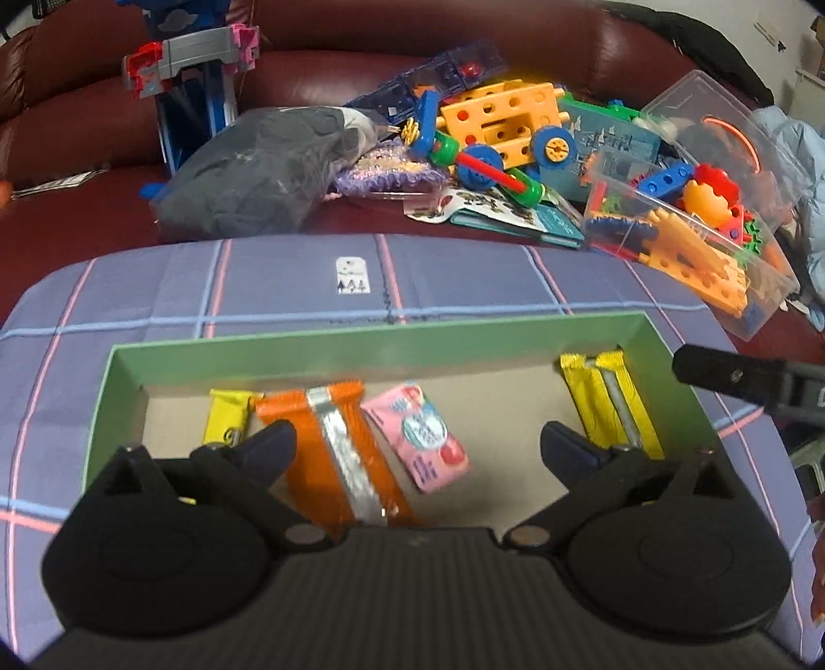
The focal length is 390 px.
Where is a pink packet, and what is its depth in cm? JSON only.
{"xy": [402, 413], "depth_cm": 23.4}
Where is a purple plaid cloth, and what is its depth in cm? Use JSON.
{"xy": [259, 284], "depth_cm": 30.8}
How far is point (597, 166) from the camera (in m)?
0.50
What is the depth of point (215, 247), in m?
0.33
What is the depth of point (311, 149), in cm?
38.2
